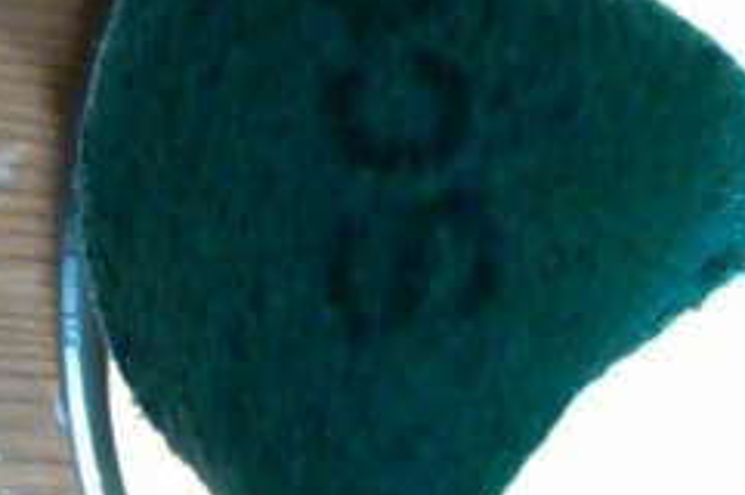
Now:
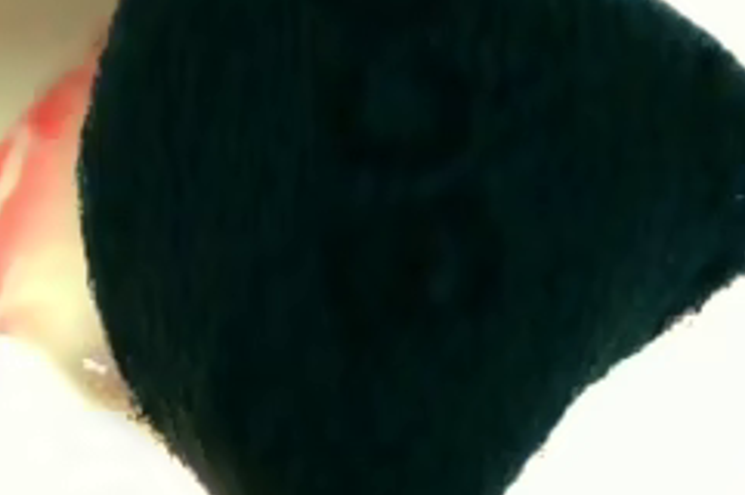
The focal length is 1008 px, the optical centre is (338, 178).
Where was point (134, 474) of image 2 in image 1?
hidden
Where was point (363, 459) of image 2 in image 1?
moved
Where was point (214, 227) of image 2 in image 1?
moved
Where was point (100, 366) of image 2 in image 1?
hidden
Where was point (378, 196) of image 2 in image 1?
moved
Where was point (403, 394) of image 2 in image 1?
moved
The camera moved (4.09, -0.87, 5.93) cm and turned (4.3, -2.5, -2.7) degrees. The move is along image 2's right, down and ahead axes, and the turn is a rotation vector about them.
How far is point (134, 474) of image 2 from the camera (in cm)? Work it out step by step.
In image 1: hidden, so can't triangulate
Depth ~ 15.4 cm
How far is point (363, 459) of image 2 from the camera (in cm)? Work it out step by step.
In image 1: it moved, so can't triangulate
Depth ~ 7.0 cm
